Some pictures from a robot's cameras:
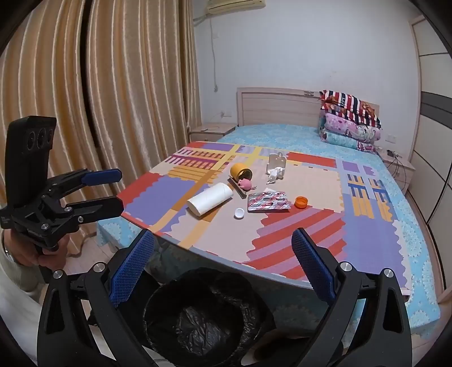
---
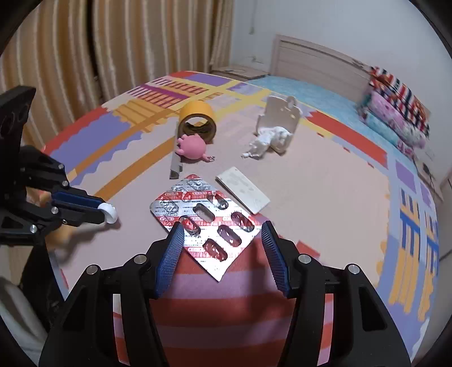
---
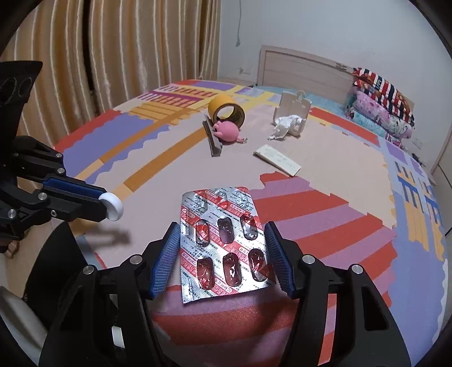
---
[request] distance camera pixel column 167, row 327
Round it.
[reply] 8cm.
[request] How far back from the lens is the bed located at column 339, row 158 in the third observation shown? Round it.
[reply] 21cm.
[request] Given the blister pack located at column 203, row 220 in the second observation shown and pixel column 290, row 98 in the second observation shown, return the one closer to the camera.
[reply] The blister pack located at column 203, row 220 in the second observation shown.
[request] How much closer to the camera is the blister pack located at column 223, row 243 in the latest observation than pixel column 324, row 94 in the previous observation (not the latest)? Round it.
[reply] 115cm.
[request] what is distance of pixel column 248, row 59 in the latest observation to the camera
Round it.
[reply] 169cm.
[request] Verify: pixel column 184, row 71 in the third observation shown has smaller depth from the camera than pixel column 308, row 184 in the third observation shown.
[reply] No.
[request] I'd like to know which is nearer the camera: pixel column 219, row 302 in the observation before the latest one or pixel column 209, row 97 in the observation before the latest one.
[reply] Pixel column 219, row 302 in the observation before the latest one.
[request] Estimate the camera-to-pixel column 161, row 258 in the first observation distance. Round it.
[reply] 59cm.
